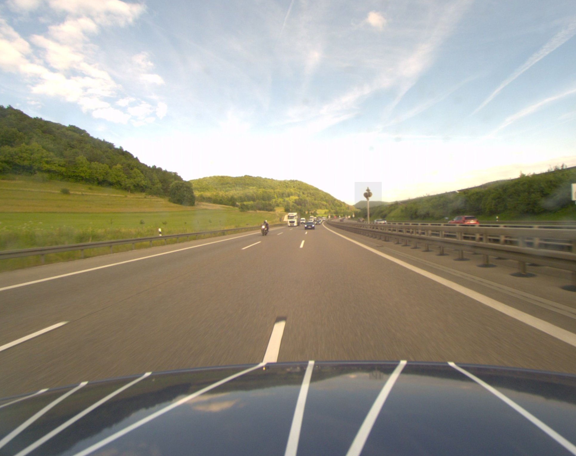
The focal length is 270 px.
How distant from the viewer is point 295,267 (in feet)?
32.4

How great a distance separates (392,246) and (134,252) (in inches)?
617

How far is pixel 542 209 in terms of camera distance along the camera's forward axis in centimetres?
2978

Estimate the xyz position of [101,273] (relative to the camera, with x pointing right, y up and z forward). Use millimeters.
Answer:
(-6497, -1613, 10264)

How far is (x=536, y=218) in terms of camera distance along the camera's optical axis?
3005 centimetres

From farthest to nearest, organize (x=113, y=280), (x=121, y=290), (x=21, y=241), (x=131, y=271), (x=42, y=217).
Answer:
(x=42, y=217) → (x=21, y=241) → (x=131, y=271) → (x=113, y=280) → (x=121, y=290)

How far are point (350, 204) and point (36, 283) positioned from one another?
22096mm

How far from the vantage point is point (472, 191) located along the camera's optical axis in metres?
49.6

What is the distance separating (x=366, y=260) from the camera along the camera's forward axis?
1062 centimetres

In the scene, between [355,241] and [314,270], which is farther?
[355,241]

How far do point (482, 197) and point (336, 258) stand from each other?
148ft

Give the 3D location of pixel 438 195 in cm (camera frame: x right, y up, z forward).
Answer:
(3923, 835, 6705)

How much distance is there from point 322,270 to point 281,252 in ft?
19.5

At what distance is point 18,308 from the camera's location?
636 cm

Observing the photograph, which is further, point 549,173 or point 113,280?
point 549,173

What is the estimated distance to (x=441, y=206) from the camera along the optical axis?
180 ft

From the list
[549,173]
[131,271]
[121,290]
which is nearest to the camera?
[121,290]

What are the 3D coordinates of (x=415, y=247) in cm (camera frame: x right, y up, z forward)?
(668, -104, 1364)

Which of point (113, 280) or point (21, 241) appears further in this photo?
point (21, 241)

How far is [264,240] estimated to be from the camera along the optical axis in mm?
24586

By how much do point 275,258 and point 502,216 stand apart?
129ft

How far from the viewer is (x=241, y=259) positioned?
1257cm

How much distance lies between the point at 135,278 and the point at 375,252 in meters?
9.91
